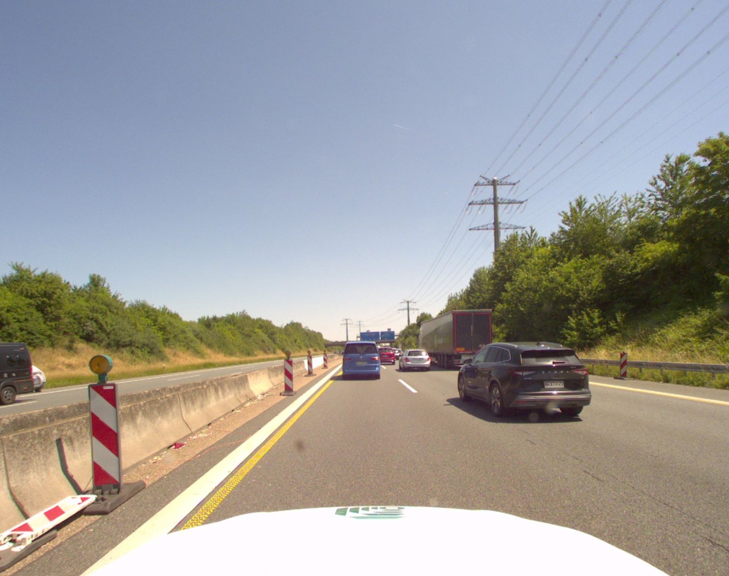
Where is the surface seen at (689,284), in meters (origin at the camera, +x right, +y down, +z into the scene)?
(19.96, -0.13, 26.49)

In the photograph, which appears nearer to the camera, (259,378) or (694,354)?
(259,378)

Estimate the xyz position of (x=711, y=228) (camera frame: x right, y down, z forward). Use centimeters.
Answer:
(1965, -323, 2487)

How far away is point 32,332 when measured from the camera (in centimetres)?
3586

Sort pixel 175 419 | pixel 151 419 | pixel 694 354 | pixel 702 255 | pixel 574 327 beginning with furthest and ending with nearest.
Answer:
1. pixel 574 327
2. pixel 702 255
3. pixel 694 354
4. pixel 175 419
5. pixel 151 419

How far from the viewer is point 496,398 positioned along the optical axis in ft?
29.7

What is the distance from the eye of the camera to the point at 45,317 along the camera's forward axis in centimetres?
3836

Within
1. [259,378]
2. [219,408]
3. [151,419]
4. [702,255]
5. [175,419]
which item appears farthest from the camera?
[702,255]

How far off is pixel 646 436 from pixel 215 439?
715 centimetres

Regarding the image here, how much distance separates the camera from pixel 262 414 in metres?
9.73

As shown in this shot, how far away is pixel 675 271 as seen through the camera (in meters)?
28.3

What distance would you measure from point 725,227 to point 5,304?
165 ft

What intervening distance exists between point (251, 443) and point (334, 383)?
1174 centimetres

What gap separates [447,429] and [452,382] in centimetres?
1046

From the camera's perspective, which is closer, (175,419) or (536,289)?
(175,419)

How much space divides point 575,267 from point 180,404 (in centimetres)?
3273

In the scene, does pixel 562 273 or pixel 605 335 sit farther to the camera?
pixel 562 273

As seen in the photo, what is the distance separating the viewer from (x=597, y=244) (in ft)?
121

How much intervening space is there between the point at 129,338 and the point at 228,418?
44.2 meters

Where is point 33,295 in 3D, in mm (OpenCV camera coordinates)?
(-29585, 781, 38377)

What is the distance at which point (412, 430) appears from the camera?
7.55 meters

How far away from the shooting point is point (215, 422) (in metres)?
8.79

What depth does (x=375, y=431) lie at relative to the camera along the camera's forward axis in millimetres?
7458
